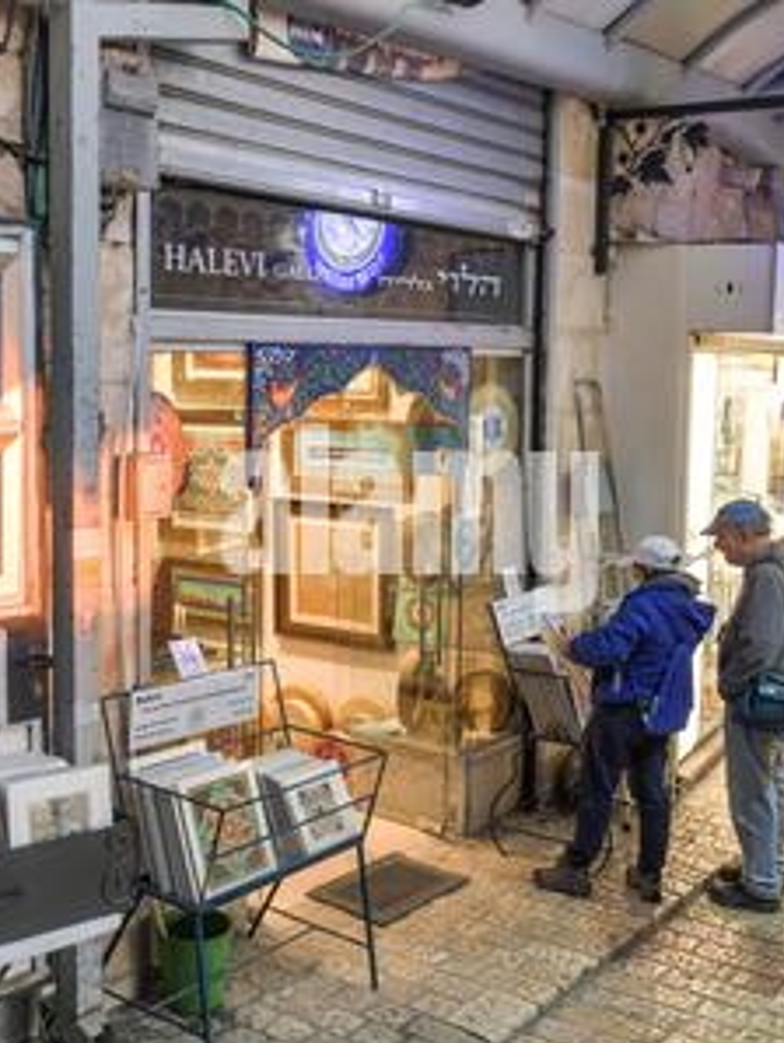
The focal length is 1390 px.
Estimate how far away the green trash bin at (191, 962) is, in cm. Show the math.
Endpoints: (190, 913), (191, 1015)
True size ≈ 36.8 cm
Size in pixels = √((191 − 190)² + (1015 − 913)²) = 102 px
Distance from the camera = focal length × true size ÷ size in pixels = 1390 × 36.8 ÷ 102 = 501.5 cm
